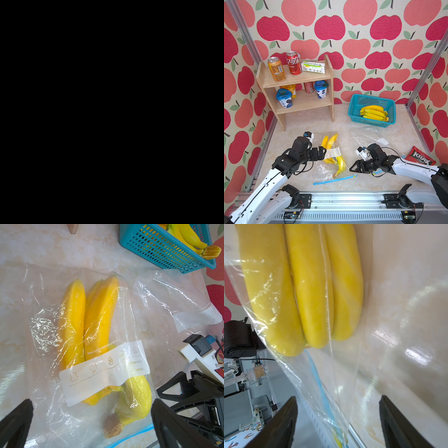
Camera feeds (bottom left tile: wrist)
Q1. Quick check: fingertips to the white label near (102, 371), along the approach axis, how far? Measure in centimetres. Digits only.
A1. 6.6

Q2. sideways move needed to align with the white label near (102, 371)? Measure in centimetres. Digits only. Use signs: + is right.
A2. 1.2

